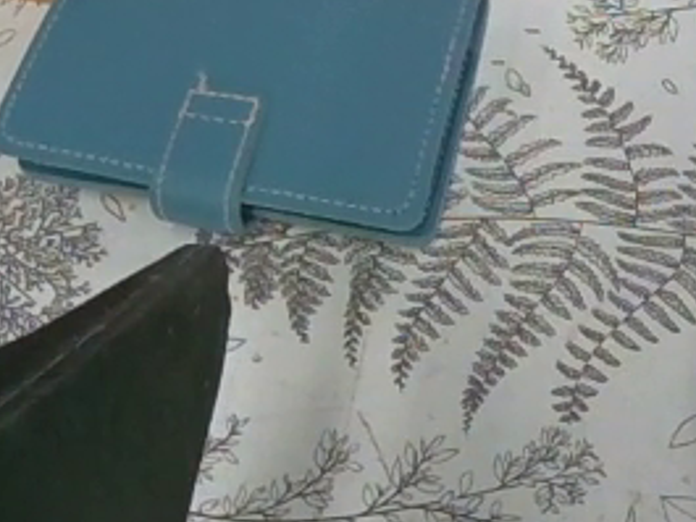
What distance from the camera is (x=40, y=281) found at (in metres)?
0.288

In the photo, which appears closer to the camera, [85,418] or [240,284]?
[85,418]

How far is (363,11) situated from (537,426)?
108mm

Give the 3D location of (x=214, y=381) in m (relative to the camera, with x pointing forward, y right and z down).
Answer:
(0.153, -0.016, 0.015)

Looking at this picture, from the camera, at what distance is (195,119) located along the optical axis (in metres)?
0.269

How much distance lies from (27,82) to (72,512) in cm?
19.1

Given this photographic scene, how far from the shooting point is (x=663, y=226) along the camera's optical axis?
0.269 metres

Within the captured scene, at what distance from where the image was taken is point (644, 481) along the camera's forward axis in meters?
0.248

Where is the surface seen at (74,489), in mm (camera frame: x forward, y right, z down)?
(107, -23, 20)

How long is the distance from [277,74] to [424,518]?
107 mm

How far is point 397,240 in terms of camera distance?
269mm

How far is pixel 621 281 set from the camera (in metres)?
0.266

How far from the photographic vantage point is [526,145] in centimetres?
28.3

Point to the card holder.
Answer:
(242,87)

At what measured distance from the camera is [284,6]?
11.12 inches

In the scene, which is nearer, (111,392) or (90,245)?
(111,392)

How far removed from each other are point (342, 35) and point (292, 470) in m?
0.102

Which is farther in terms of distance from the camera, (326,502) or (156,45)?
(156,45)
